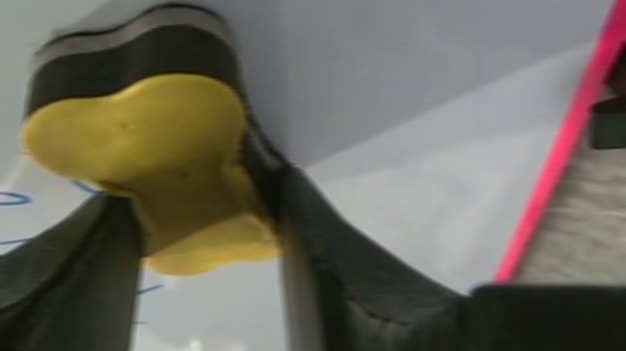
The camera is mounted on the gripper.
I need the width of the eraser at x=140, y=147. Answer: 0.036 m, roughly.
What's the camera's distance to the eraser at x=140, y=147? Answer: The depth is 0.110 m.
